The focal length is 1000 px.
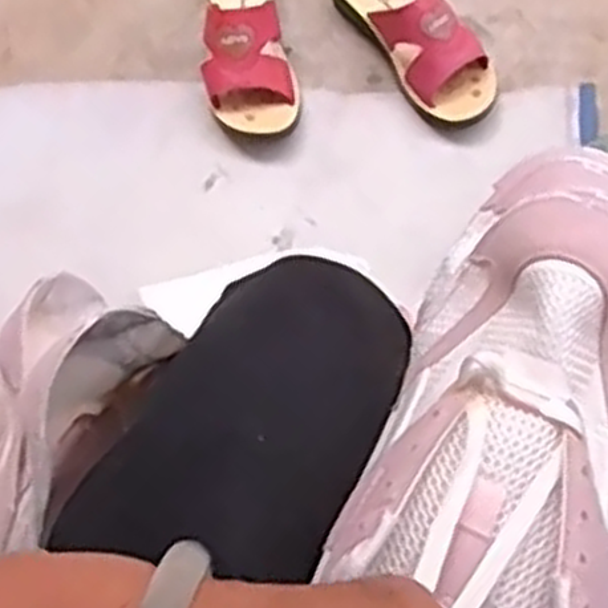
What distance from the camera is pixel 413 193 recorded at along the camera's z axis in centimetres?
92.9

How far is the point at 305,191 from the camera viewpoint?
0.94m

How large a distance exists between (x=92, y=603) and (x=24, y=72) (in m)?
0.84

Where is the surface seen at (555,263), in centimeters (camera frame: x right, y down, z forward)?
(10.4, -1.7, 41.3)

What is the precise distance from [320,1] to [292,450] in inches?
28.08

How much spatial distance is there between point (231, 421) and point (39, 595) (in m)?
0.14

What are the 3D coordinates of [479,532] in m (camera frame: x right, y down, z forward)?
(0.066, 0.085, 0.383)

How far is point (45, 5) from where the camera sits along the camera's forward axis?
1.06 metres

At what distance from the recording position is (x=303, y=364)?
0.42 m

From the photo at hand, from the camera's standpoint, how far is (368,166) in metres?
0.94

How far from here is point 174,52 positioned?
40.21 inches

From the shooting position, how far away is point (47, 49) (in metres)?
1.04

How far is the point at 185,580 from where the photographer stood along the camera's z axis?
29.6cm

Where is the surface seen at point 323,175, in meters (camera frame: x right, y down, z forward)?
(0.018, -0.122, 0.941)

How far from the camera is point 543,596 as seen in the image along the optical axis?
383 millimetres
